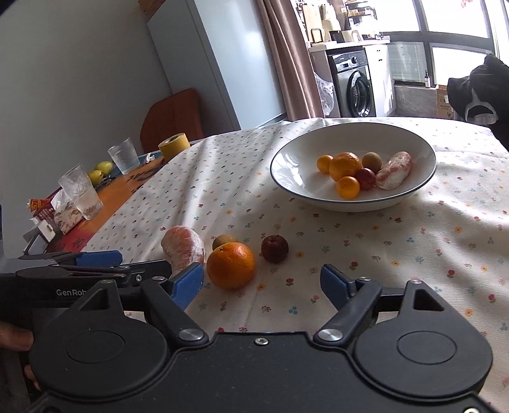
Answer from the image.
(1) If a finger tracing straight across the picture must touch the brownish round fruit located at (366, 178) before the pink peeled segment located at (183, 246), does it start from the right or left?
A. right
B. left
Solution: A
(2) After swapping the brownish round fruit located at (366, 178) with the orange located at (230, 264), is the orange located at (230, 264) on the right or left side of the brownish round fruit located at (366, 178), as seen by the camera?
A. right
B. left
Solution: A
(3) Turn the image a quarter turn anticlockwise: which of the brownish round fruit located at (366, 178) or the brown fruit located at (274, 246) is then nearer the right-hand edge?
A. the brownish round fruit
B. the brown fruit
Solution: B
